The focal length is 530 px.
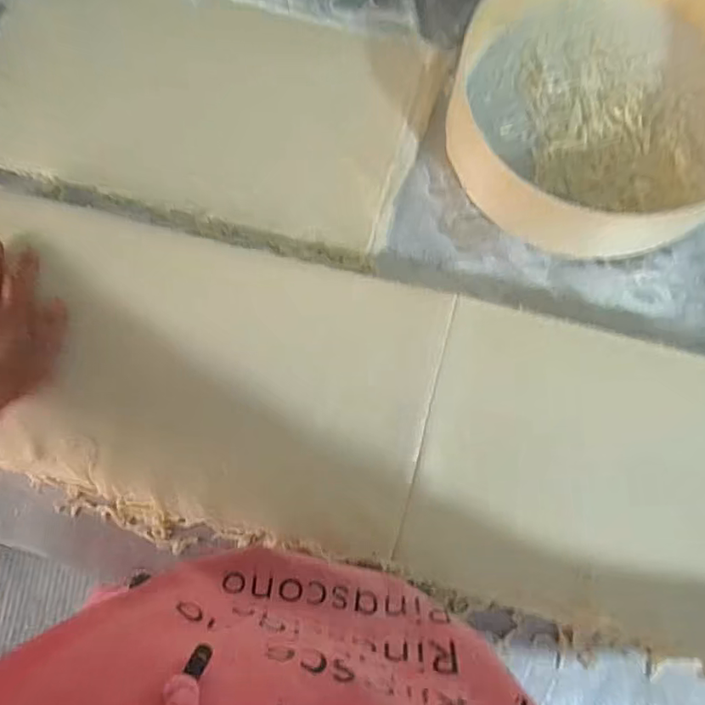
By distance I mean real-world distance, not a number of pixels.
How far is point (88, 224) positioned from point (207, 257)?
12.9 cm

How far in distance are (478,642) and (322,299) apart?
31.3 cm

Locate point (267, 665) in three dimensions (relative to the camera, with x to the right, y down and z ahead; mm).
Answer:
(-37, 138, 219)

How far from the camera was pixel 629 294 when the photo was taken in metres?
0.572

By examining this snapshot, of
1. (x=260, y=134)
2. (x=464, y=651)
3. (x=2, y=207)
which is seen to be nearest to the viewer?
(x=464, y=651)

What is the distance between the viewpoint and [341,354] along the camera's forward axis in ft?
1.600

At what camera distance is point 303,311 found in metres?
0.497

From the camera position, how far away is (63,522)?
0.473 m

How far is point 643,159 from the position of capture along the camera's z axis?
22.63 inches

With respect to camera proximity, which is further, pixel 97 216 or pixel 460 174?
pixel 460 174

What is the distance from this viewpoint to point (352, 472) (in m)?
0.464

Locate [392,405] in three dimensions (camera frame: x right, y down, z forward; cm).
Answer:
(3.4, 4.9, 48.0)

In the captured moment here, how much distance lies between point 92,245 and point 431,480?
38.8 centimetres

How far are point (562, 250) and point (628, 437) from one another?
19.8cm

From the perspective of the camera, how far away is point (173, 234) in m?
0.534

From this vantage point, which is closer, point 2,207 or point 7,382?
point 7,382

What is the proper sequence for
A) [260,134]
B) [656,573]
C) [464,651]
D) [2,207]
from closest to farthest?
1. [464,651]
2. [656,573]
3. [2,207]
4. [260,134]

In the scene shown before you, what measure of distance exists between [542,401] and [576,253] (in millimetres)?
174

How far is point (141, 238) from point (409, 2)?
0.396 meters

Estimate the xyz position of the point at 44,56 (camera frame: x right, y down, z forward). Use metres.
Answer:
(-0.341, -0.324, 0.592)

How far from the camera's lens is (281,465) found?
46.5 centimetres

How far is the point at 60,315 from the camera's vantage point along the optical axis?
465mm
